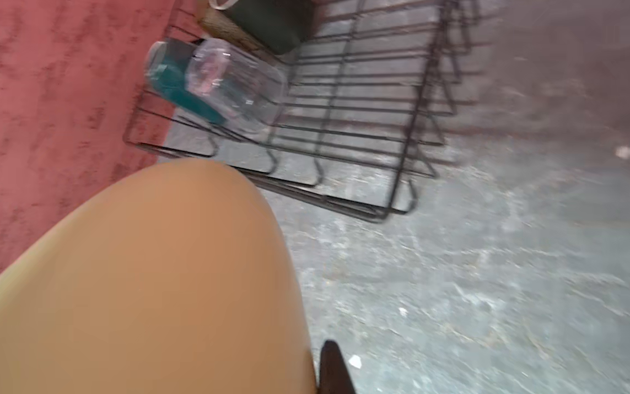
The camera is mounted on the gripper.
Relative to the camera, the surface at (529, 379) sits at a depth of 254 millimeters.
The scene depth at the black mug seen at (265, 3) is 393 millimeters.
The distance between the lens and the surface at (207, 46) is 401 millimeters.
From the camera's viewpoint, the farther of the surface at (356, 363) and the surface at (181, 88) is the surface at (181, 88).
The black mug seen at (265, 3) and the surface at (340, 147) sit about 172 millimeters from each other.
